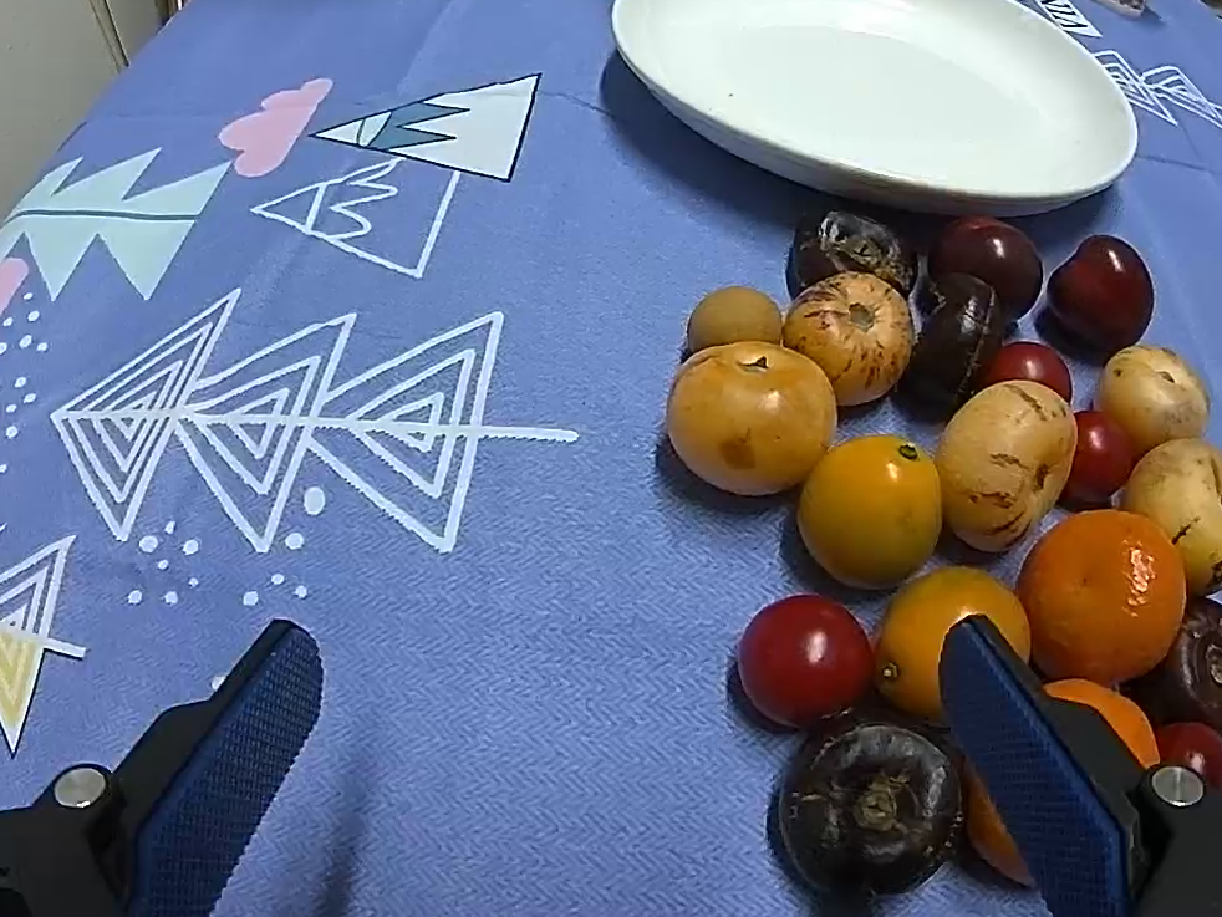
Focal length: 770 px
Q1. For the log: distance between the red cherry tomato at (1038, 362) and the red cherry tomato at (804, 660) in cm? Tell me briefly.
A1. Around 11.9 centimetres.

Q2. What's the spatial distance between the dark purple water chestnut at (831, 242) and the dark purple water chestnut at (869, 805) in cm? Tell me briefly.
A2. Just about 17.7 centimetres.

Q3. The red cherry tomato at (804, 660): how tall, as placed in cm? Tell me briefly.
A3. It's 2.5 centimetres tall.

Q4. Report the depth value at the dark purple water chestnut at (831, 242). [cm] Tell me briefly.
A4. Roughly 24.9 centimetres from the viewpoint.

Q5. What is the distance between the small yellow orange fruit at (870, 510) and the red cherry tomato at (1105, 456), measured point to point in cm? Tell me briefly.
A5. I'd say 8.7 centimetres.

